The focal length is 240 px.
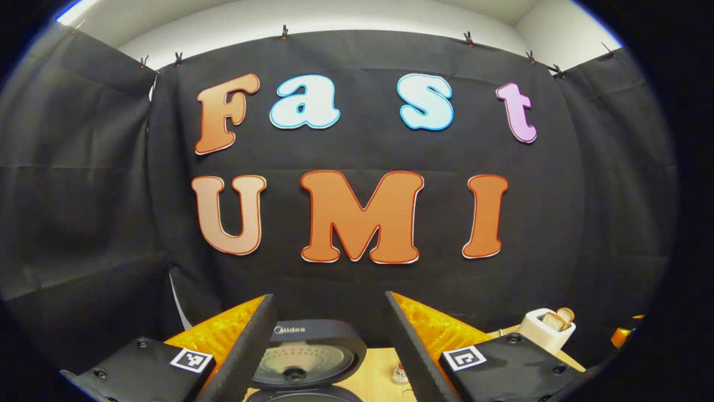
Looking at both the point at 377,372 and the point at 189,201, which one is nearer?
the point at 377,372

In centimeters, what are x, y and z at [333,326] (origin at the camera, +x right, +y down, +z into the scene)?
(-2.4, 18.0, 25.7)

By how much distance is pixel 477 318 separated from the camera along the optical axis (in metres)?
0.668

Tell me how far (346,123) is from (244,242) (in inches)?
20.82

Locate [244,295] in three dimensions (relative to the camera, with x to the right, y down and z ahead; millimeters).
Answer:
(-379, 380, 690)

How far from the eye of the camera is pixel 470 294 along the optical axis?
66.8cm

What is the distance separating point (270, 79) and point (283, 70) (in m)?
0.058

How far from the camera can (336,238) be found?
667 mm

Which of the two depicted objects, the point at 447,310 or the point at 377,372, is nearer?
the point at 377,372

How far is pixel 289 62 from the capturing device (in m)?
0.659

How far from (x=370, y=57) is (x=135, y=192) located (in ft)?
3.308

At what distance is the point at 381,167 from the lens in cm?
66.0

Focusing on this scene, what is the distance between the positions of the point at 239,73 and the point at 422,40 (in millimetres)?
697

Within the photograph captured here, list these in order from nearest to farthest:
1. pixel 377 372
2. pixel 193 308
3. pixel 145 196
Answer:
pixel 377 372 < pixel 145 196 < pixel 193 308

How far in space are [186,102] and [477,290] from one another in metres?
1.311

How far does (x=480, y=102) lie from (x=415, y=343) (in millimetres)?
834

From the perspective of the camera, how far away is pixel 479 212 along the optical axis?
66.5 cm

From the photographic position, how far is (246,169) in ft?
2.175

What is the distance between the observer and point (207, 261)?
72.5cm

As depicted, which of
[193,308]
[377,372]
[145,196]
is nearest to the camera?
[377,372]

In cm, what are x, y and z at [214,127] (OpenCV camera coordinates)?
(-48.0, -29.0, 65.9)

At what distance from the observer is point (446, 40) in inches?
26.01
